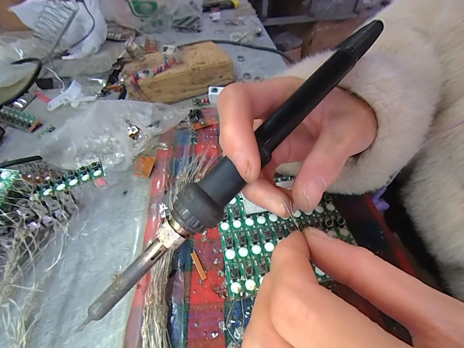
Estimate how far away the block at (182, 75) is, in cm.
32.6
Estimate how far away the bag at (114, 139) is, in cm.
24.1
